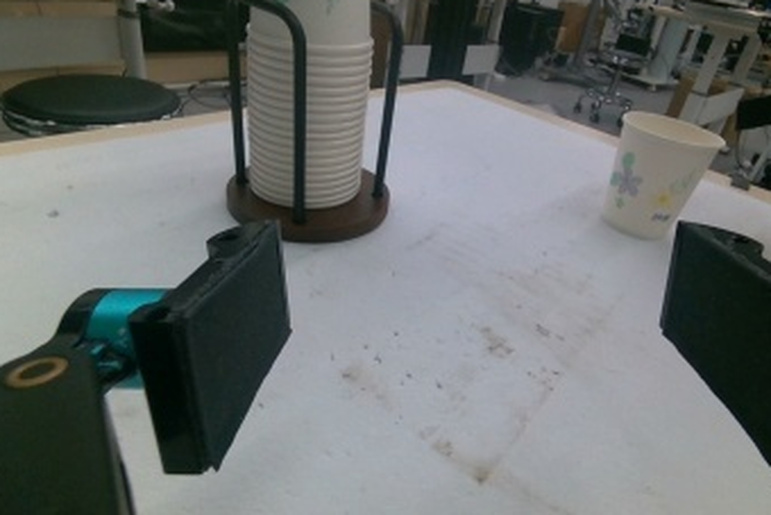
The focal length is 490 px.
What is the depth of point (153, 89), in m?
1.105
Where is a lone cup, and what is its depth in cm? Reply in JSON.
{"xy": [663, 173], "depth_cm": 34.7}
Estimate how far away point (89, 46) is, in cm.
179.1
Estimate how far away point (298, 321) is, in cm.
23.9
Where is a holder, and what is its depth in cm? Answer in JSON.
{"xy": [300, 121], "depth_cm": 26.2}
